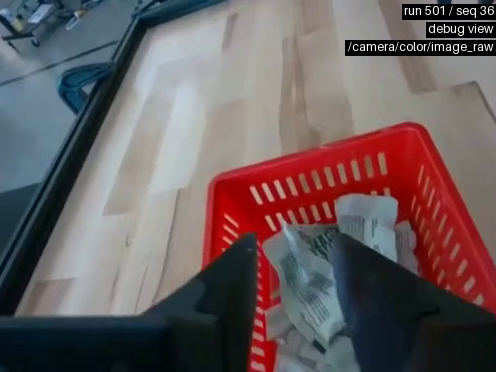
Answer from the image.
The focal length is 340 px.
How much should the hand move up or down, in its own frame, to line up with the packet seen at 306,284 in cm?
4 cm down
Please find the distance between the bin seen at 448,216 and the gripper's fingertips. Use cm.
Approx. 7 cm
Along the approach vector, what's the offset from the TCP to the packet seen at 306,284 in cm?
Approx. 4 cm
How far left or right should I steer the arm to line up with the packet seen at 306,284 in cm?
1 cm right
